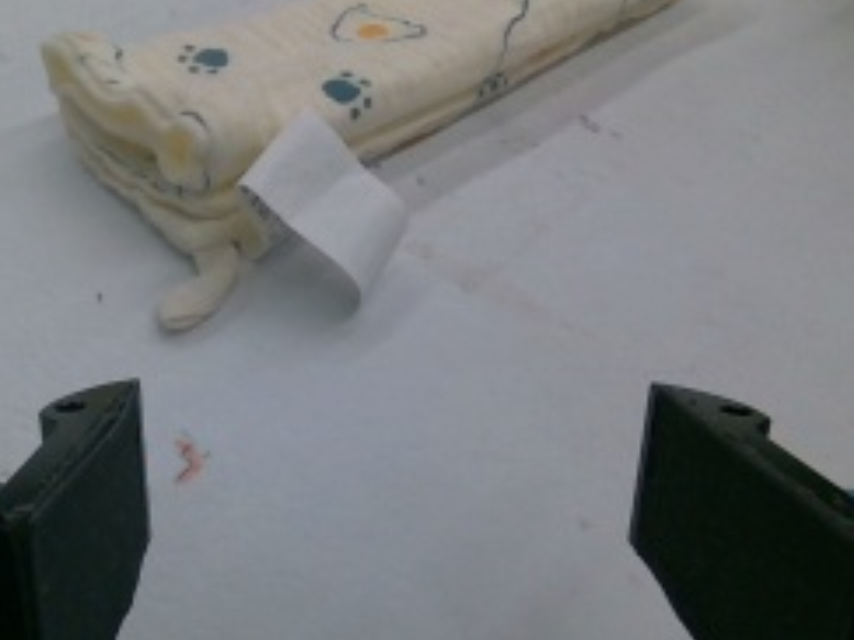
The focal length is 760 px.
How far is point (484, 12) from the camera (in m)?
0.25
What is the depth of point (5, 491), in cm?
7.4
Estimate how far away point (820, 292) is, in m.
0.22
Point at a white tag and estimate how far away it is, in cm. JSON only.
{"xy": [306, 183], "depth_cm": 18.4}
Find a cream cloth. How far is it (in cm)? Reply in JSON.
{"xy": [397, 50], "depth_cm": 22.8}
